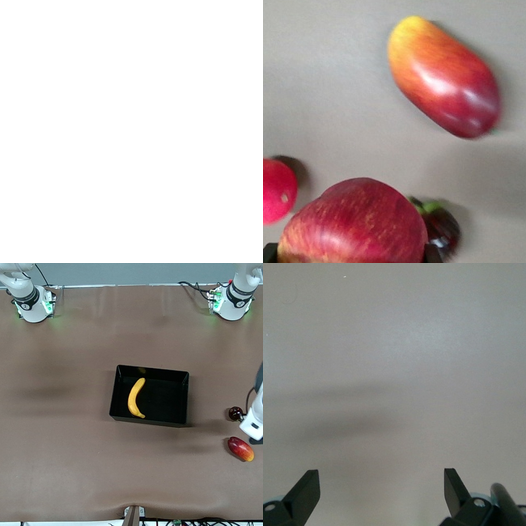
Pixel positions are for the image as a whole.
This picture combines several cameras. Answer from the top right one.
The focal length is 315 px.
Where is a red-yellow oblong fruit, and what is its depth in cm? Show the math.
Pixel: (443, 76)
Edge pixels: (390, 35), (497, 122)
Span in the image = √((497 - 390)² + (122 - 35)²) = 138 px
Real span ≈ 11.6 cm
Distance = focal length × real span / span in the image = 315 × 11.6 / 138 = 26.5 cm
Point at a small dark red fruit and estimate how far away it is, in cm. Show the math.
Pixel: (443, 227)
Edge pixels: (428, 200), (453, 253)
Span in the image = √((453 - 428)² + (253 - 200)²) = 59 px
Real span ≈ 5.7 cm
Distance = focal length × real span / span in the image = 315 × 5.7 / 59 = 30.4 cm
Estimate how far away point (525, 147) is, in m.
0.288
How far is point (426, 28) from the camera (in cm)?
25.8
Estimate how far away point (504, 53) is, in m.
0.275
